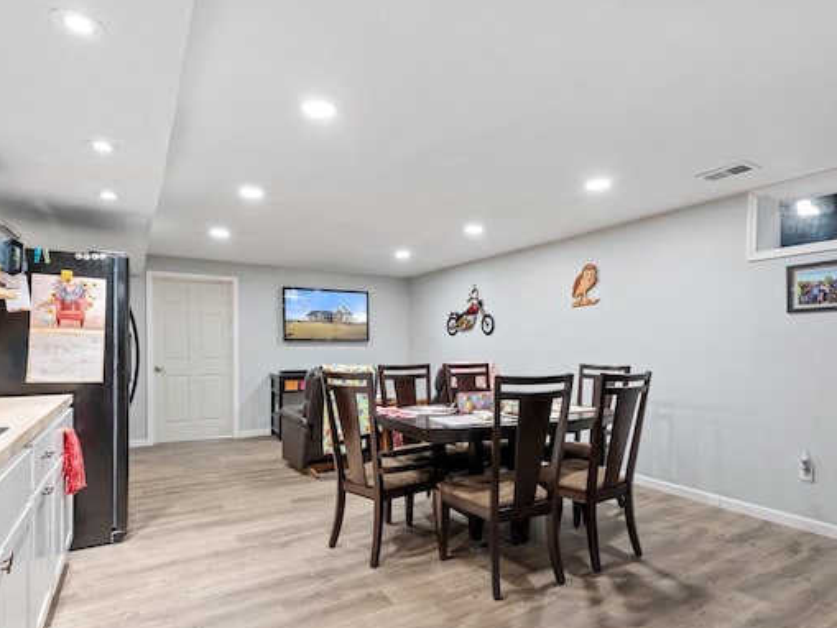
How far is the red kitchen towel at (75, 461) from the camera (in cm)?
254.1
